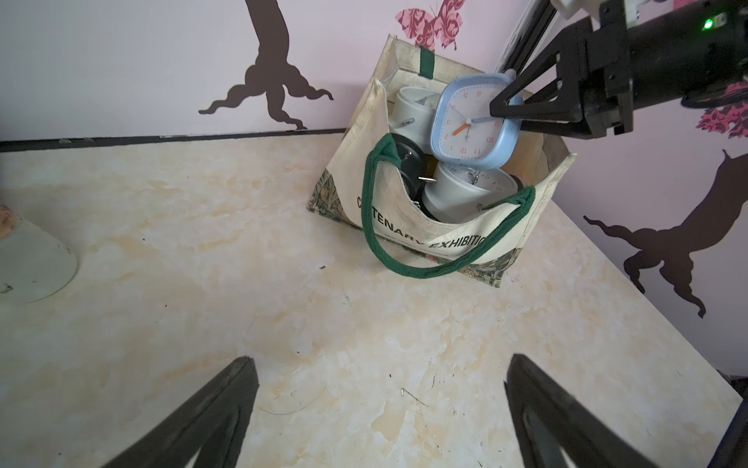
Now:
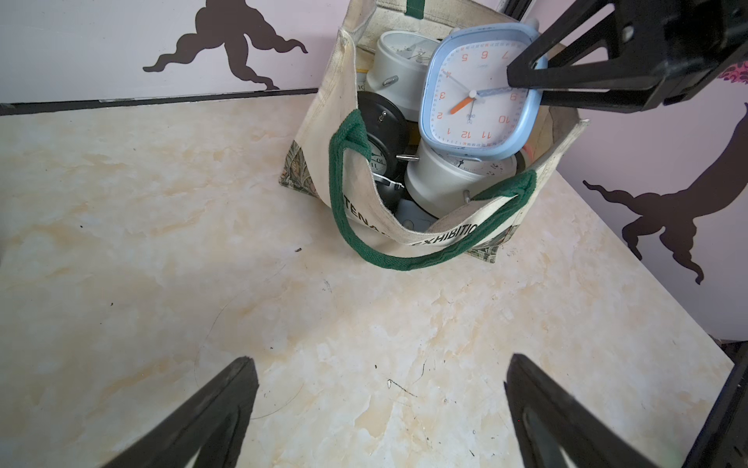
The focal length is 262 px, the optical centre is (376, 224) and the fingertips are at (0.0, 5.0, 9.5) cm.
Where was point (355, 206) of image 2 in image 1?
[382, 213]
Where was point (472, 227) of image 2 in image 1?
[482, 238]
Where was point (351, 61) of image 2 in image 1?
[382, 101]
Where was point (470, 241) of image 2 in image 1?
[481, 249]
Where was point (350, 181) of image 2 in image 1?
[380, 191]
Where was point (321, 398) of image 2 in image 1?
[341, 400]
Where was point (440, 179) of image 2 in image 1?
[455, 194]
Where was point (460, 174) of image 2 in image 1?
[472, 189]
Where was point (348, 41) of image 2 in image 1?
[381, 88]
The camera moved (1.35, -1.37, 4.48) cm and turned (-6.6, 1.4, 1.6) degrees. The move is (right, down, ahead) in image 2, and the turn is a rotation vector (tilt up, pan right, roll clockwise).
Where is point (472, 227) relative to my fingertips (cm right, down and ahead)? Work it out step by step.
Match in image 1: (482, 238)
Lens distortion: small, but non-square pixels can throw off triangulation
Depth: about 23.3 cm
Right of the camera = (x - centre x) * depth / focal length = (472 - 376) * 23.3 / 262 = 8.5 cm
Down from the camera = (y - centre y) * depth / focal length = (227 - 224) * 23.3 / 262 = 0.3 cm
Offset = (right, down, depth) - fingertips = (8.5, 0.3, 23.3) - (0.0, 5.0, 9.5) = (8.5, -4.7, 13.8) cm
Between the fingers? no
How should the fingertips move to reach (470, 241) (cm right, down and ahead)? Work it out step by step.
Match in image 1: (481, 249)
Lens distortion: small, but non-square pixels can throw off triangulation
Depth: about 22.7 cm
Right of the camera = (x - centre x) * depth / focal length = (470 - 376) * 22.7 / 262 = 8.1 cm
Down from the camera = (y - centre y) * depth / focal length = (241 - 224) * 22.7 / 262 = 1.5 cm
Offset = (right, down, depth) - fingertips = (8.1, 1.5, 22.7) - (0.0, 5.0, 9.5) = (8.1, -3.5, 13.2) cm
Between the fingers? no
